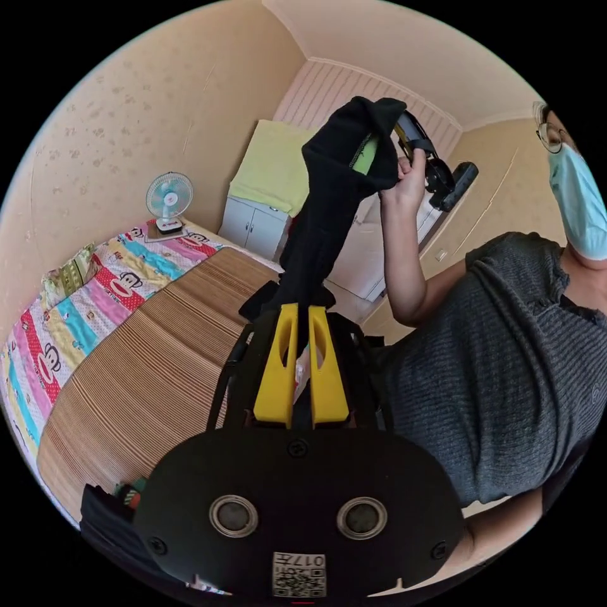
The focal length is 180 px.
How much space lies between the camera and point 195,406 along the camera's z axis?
591 millimetres

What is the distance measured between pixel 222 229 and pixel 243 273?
64.59 inches

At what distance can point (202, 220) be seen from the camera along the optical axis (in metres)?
1.89

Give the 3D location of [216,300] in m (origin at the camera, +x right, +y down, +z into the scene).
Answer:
(-0.549, -0.052, 0.985)

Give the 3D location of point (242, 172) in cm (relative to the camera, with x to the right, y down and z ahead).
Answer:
(-85.1, -176.6, 181.9)

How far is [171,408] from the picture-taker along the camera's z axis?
53.2 centimetres

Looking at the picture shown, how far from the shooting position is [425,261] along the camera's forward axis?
152.2 centimetres

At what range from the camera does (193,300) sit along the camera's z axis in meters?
0.91

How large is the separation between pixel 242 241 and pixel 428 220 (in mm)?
2767

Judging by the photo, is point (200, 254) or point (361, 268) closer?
point (200, 254)

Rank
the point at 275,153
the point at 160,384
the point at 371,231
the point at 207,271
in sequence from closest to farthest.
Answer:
the point at 160,384, the point at 207,271, the point at 275,153, the point at 371,231

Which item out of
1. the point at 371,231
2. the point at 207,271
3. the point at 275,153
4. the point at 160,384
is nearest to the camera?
the point at 160,384

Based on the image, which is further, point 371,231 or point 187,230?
point 371,231

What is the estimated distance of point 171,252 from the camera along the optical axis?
1.06 metres

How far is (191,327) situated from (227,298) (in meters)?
0.29

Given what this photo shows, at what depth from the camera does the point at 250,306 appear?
100.3cm

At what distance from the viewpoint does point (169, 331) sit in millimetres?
730

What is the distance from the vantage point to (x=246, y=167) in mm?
1780

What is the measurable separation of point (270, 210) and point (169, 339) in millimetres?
1977

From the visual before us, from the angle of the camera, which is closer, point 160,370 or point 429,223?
point 160,370

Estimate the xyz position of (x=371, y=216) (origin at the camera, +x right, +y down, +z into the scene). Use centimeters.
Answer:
(92.6, -133.7, 228.3)

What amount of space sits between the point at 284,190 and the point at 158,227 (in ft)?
4.95

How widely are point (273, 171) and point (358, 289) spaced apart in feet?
7.51
